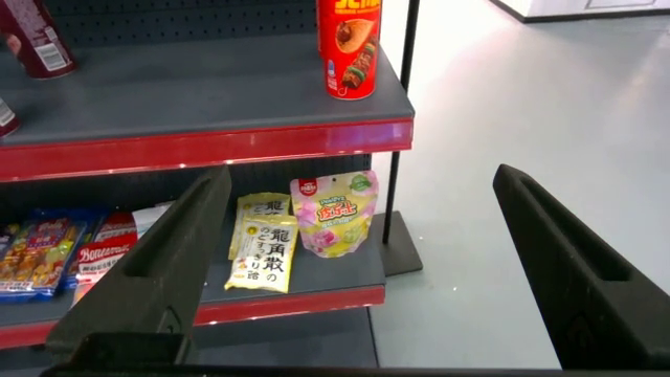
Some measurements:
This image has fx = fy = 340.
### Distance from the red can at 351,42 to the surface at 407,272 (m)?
1.16

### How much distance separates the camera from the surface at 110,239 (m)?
0.78

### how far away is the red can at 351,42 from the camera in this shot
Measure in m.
0.40

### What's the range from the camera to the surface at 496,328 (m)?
1.27

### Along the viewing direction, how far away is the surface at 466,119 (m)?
2.06

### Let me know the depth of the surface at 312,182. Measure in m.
0.68

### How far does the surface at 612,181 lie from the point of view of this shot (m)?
1.77

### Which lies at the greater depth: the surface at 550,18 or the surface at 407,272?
surface at 550,18

